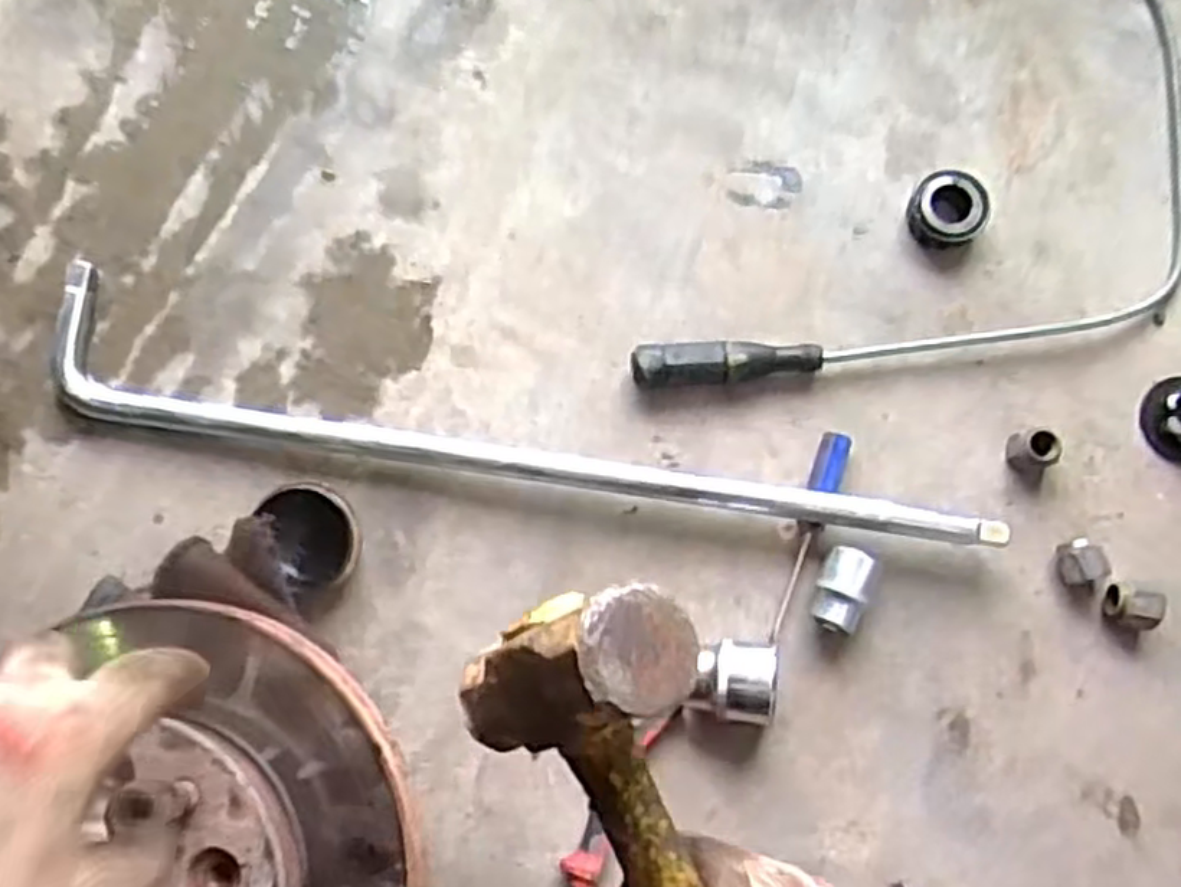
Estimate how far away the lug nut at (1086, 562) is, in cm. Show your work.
Opposite edges: (1055, 565), (1110, 565)
Actual size ≈ 2.9 cm
Size in the image = 1110 - 1055 = 55 px
Focal length ≈ 1000 px
Depth = focal length · actual size / size in the image = 1000 · 2.9 / 55 = 52.7 cm
